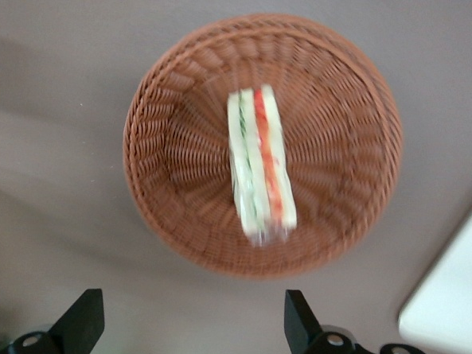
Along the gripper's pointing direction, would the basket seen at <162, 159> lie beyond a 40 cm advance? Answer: No
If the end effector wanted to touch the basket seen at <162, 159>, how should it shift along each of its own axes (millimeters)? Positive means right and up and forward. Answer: (-56, 59, 229)
